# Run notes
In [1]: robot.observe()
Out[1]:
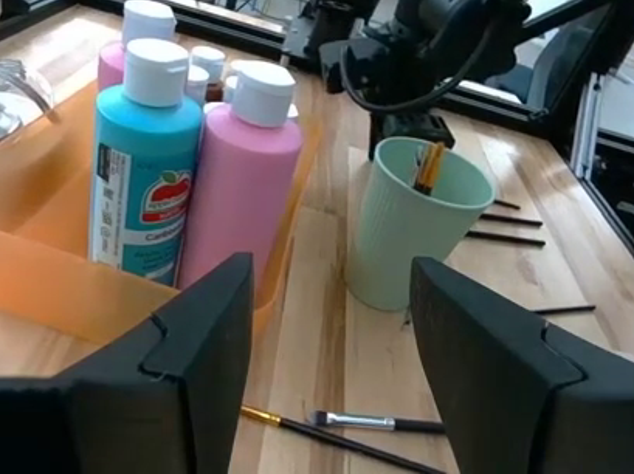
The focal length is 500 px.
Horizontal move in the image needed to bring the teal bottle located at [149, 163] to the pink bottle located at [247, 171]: right.
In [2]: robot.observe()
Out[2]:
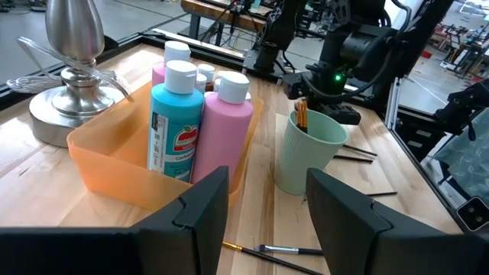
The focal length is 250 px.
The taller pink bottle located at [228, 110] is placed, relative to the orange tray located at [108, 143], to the right in this shot.
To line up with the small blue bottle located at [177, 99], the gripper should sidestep left.
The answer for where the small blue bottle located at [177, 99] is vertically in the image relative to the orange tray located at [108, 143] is up.
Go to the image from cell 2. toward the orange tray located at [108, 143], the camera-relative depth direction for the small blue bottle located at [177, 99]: farther
